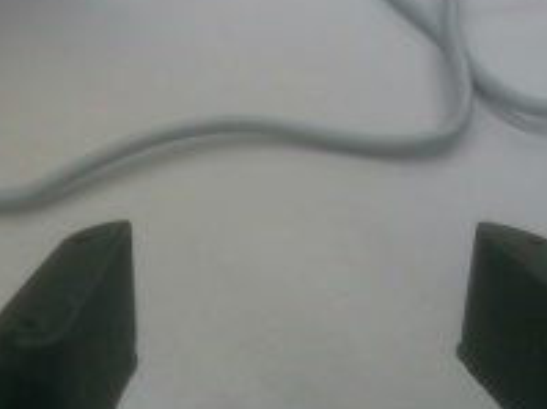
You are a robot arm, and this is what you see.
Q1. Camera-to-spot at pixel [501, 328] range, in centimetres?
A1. 9.1

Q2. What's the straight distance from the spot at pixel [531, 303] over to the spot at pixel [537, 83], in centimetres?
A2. 21.0

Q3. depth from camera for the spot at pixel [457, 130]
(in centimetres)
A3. 24.0

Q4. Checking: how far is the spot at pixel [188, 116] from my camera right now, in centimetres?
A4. 25.5

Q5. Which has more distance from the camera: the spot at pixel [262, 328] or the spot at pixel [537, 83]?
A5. spot at pixel [537, 83]

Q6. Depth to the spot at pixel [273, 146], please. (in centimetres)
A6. 24.4

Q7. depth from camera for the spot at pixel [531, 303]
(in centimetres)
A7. 8.4

